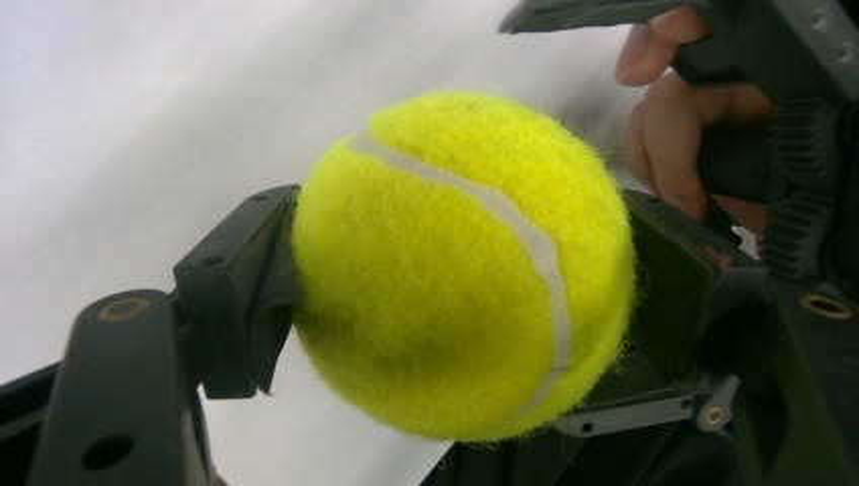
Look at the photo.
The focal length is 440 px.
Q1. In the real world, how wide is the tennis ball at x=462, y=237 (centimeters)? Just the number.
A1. 6.4

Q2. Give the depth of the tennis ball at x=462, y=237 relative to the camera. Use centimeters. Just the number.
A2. 7.4

